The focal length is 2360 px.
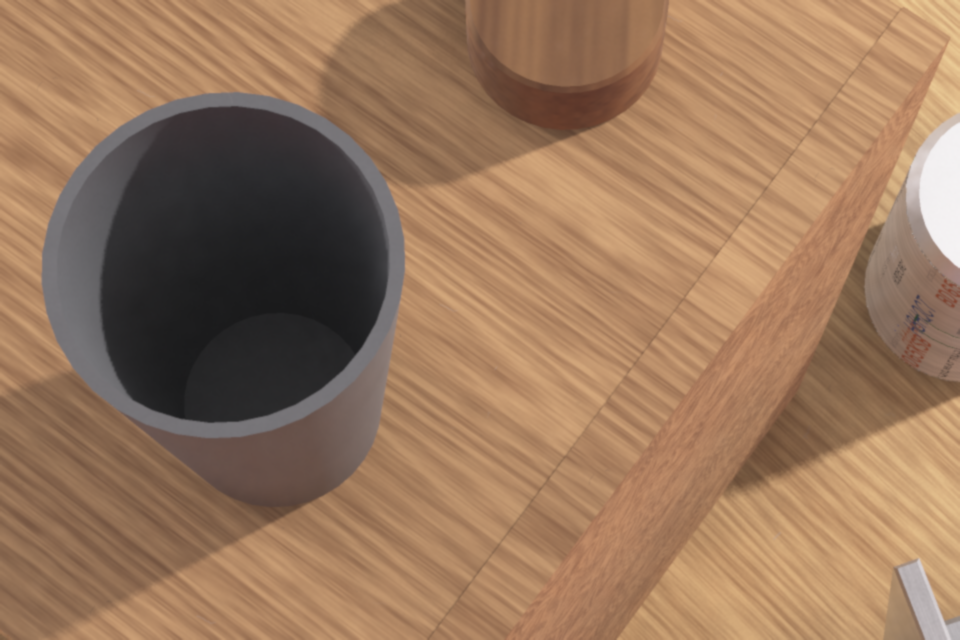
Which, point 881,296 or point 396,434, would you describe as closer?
point 396,434

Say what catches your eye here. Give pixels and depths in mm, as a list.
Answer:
- cup [232,290]: 551 mm

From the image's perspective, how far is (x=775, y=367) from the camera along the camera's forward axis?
0.748 meters

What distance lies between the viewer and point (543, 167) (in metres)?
0.582

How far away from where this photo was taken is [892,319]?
88.6 centimetres

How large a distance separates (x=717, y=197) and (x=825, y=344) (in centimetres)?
34.7

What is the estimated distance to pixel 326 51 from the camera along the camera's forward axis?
59.2 centimetres

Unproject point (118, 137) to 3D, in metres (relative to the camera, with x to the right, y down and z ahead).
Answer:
(-0.072, -0.036, 0.469)

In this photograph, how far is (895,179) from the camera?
3.067 feet

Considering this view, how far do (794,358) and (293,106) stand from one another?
35.9cm

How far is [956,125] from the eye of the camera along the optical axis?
0.823 metres

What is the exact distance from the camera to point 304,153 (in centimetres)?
48.2

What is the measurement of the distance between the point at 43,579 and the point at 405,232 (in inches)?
4.73

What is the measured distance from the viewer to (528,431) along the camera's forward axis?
0.563 m

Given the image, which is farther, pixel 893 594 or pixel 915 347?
pixel 915 347

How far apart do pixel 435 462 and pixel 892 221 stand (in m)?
0.337

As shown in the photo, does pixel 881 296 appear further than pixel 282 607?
Yes

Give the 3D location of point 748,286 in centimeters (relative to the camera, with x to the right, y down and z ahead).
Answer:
(6.5, -0.8, 57.2)
